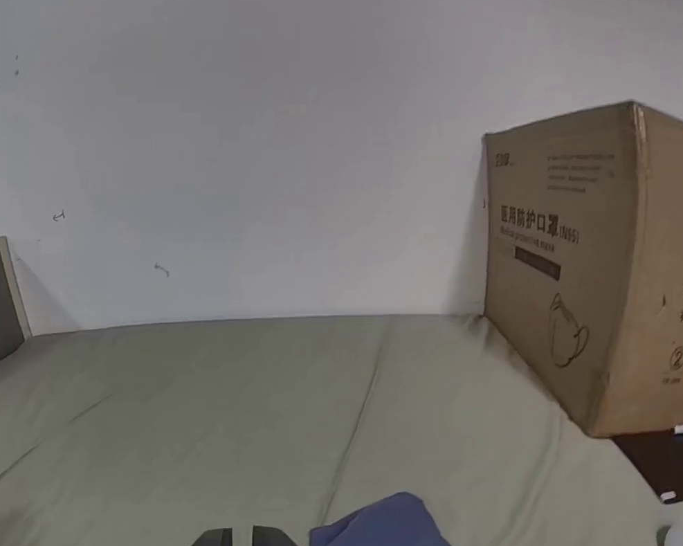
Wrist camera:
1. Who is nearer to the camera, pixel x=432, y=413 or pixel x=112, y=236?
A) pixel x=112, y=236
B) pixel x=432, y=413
B)
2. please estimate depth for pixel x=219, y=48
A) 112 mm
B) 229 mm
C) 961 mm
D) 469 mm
C)
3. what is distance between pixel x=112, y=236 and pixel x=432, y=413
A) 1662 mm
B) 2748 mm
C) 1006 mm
C)
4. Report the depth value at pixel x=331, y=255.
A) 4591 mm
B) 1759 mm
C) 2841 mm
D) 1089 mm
D)
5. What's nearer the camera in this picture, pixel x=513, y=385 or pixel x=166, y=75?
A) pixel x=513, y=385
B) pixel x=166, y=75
A)
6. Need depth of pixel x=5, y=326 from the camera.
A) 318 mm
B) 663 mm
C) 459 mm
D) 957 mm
D)
